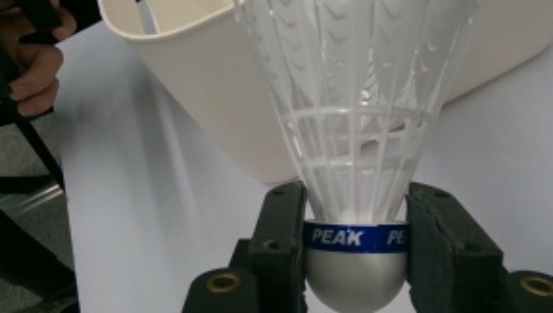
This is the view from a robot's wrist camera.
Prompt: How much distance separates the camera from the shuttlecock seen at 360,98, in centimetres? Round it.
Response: ~7 cm.

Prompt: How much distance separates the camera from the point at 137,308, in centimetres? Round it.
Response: ~28 cm.

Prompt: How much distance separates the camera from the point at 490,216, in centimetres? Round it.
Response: ~23 cm.

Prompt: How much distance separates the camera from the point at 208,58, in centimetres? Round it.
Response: ~18 cm.

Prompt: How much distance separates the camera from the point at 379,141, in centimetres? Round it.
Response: ~7 cm.

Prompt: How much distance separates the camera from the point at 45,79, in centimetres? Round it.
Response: ~32 cm.

